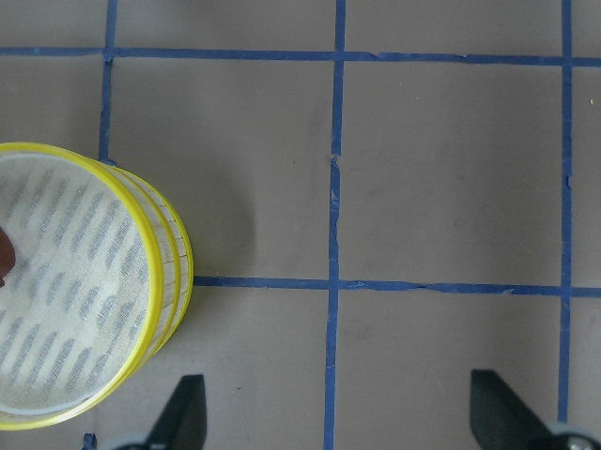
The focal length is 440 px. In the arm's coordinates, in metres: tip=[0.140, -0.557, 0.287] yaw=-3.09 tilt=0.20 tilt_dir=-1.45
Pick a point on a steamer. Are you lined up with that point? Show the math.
Steamer: at (174, 272)
Going straight down, the gripper lands at: (320, 305)
Offset right in the image ≈ -0.126 m
Offset up in the image ≈ 0.038 m
Image right, in the arm's axes = (cos(yaw), sin(yaw)) = (cos(-3.09), sin(-3.09)) = (-0.999, -0.052)
Image up, in the arm's axes = (-sin(yaw), cos(yaw)) = (0.052, -0.999)
Move = offset right × image right + offset up × image up = -0.126 × (-0.999, -0.052) + 0.038 × (0.052, -0.999) = (0.128, -0.031) m
New position = tip + move = (0.140, -0.557) + (0.128, -0.031) = (0.268, -0.588) m
Length of the move = √(0.128² + (-0.031)²) = 0.132 m
Lined up (within 0.02 m)? 0.132 ≥ 0.02, so no
